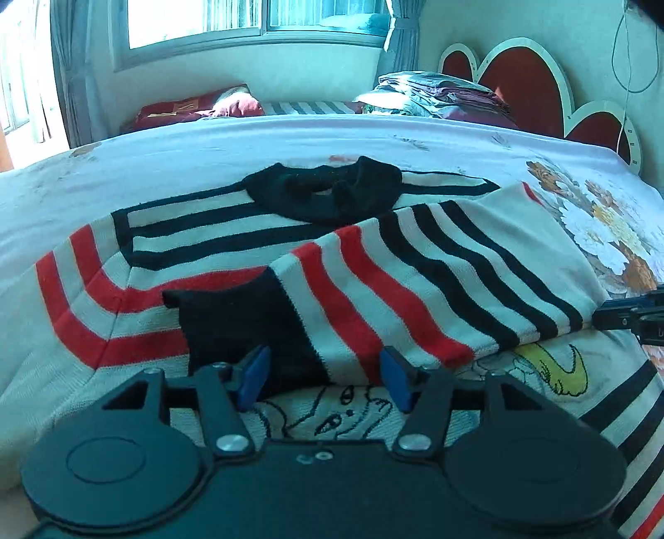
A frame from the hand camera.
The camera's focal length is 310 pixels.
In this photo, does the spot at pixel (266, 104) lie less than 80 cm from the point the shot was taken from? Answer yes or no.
no
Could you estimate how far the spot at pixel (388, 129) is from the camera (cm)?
The spot at pixel (388, 129) lies at roughly 44.0 cm from the camera.
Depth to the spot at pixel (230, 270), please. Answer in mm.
The z-distance from the camera to the spot at pixel (230, 270) is 201 mm.
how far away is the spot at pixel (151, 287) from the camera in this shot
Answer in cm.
The depth of the spot at pixel (151, 287) is 18.3 cm.
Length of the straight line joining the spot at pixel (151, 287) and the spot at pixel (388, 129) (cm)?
Taking depth into account, the spot at pixel (151, 287) and the spot at pixel (388, 129) are 41.5 cm apart.
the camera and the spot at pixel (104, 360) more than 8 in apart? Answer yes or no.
no
